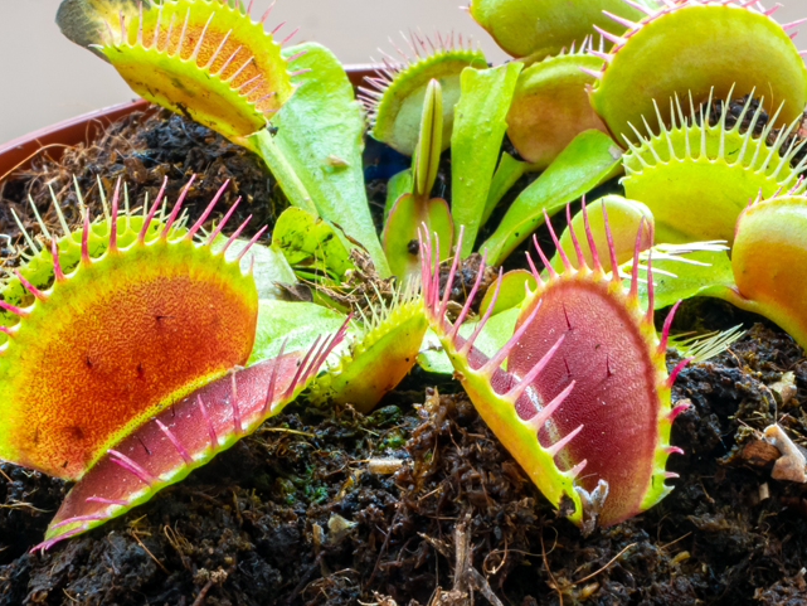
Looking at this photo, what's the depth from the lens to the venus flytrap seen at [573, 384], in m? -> 0.093 m
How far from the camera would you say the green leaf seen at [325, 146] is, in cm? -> 14.9 cm
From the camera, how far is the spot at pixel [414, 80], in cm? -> 15.4 cm
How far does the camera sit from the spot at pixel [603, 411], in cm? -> 9.5 cm
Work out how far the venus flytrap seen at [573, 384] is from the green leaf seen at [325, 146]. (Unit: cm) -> 6.7 cm
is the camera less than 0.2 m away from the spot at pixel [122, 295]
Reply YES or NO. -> YES
